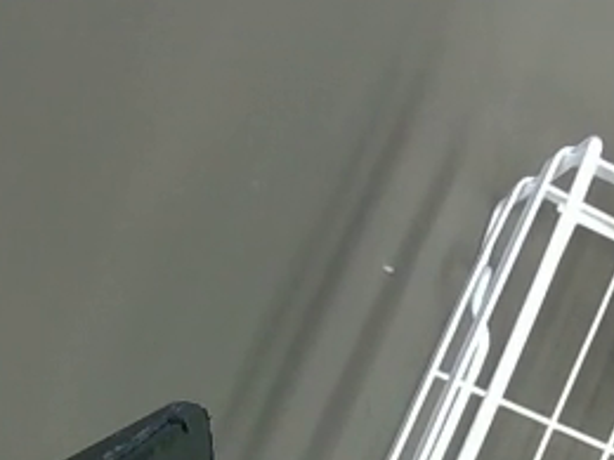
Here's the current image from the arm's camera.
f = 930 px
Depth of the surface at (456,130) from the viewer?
approx. 419 millimetres

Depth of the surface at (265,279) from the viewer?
approx. 409 millimetres

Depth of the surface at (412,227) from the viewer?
approx. 413 millimetres

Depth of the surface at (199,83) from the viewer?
approx. 420 millimetres

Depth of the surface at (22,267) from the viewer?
approx. 409 millimetres

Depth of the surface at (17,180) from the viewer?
approx. 413 millimetres

